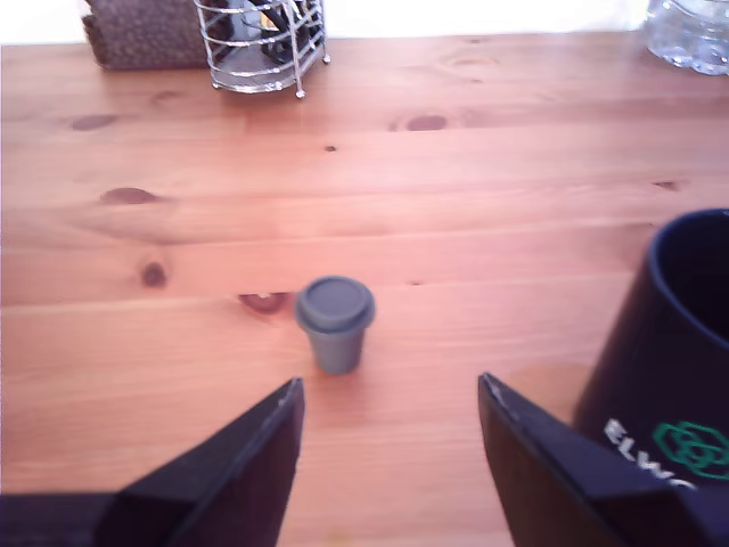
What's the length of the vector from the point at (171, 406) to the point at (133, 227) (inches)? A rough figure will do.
Going straight from the point at (171, 406) to the point at (133, 227) covers 6 inches.
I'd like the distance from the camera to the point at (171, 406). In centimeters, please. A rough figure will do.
From the viewpoint of this photo, the point at (171, 406) is 24 centimeters away.
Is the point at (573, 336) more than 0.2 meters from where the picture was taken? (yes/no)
yes
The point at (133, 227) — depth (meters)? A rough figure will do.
Measured from the camera, the point at (133, 227) is 0.34 meters away.
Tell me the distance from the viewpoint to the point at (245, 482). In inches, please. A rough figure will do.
Seen from the camera, the point at (245, 482) lies at a depth of 3 inches.
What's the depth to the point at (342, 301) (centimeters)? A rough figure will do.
Looking through the camera, the point at (342, 301) is about 23 centimeters away.
